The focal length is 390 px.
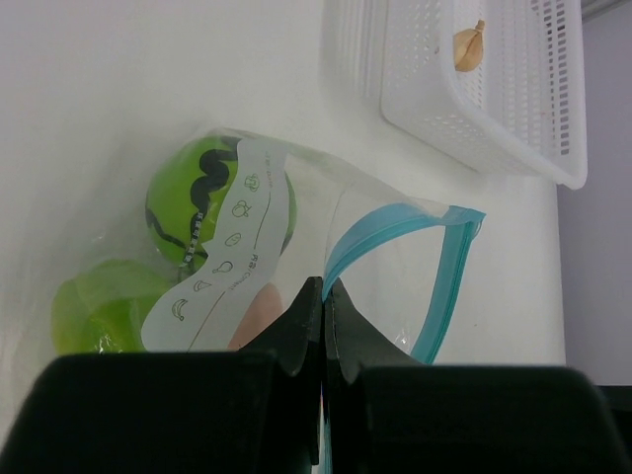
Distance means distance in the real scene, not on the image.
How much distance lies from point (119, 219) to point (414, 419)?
235 mm

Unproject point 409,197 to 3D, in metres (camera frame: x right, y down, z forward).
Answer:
(0.089, -0.041, 0.389)

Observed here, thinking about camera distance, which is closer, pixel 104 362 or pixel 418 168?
pixel 104 362

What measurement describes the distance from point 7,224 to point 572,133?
0.516m

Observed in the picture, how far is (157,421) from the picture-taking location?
0.031 m

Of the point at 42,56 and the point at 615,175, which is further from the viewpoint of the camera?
the point at 615,175

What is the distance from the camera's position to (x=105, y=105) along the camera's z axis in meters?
0.228

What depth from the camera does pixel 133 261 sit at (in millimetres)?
226

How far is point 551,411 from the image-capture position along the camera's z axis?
31 mm

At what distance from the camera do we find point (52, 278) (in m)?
0.204

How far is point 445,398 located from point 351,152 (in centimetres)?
33.0

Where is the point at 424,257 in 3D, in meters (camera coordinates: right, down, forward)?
(0.106, 0.020, 0.396)

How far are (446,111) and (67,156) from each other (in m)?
0.267

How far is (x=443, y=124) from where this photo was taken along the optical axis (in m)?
0.343

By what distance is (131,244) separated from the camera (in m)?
0.229

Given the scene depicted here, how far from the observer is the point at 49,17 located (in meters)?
0.216

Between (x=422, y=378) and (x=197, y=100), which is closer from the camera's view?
(x=422, y=378)

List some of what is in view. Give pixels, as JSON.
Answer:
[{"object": "blue zip strip", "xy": [370, 229]}]
